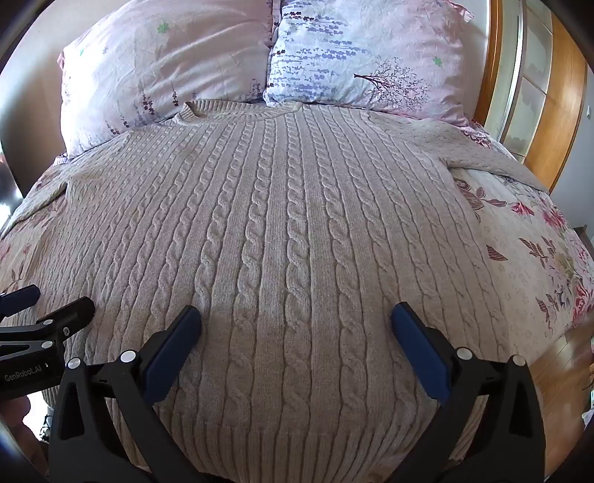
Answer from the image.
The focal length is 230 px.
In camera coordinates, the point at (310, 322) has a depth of 4.3 inches.
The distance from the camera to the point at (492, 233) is 6.0 inches.
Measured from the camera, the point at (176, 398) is 3.2 inches away.
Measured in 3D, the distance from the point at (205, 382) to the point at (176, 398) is 0.8 inches.
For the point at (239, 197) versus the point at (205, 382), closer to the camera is the point at (205, 382).
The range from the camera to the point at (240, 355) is 3.9 inches.
